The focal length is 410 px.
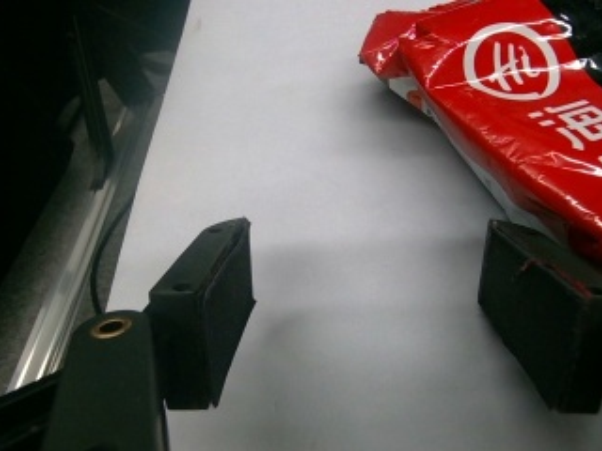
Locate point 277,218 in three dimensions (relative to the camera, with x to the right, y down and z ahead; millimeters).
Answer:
(-8, -2, 139)

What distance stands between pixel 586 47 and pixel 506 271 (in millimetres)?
78

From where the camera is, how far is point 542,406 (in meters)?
0.092

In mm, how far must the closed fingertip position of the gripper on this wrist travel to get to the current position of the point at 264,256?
34

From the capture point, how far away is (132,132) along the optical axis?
122.5 centimetres

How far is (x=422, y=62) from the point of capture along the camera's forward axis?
11.4 cm

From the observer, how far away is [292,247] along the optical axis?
0.430 ft

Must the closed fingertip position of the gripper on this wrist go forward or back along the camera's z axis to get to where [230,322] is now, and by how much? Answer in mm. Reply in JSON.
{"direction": "back", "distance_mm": 29}

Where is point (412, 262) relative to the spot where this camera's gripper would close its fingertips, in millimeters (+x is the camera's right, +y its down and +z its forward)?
(16, 3, 6)

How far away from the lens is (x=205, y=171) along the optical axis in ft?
0.520

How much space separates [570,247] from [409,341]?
4.7 cm

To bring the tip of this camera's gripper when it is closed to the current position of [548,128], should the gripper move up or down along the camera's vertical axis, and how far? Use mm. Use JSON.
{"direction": "up", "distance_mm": 31}

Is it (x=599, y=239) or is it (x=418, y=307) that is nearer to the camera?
(x=599, y=239)

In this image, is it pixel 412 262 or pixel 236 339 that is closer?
pixel 236 339

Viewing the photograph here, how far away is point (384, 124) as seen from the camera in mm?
151

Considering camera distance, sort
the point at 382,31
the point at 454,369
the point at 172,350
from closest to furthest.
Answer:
the point at 172,350 < the point at 454,369 < the point at 382,31

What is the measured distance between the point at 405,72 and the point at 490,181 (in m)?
0.043

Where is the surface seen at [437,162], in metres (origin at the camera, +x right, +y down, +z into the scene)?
(0.046, -0.021, 0.136)

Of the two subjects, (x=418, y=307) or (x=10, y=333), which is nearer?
(x=418, y=307)

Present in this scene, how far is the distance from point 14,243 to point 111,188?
0.824 feet

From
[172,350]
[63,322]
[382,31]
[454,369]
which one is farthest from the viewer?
[63,322]

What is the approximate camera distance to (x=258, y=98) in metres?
0.175

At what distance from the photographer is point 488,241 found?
3.47 inches

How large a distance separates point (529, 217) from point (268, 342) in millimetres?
75

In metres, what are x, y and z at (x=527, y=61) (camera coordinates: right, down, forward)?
(0.064, -0.046, 0.110)

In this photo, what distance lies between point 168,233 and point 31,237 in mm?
1116

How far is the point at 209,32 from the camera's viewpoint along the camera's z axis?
0.214 meters
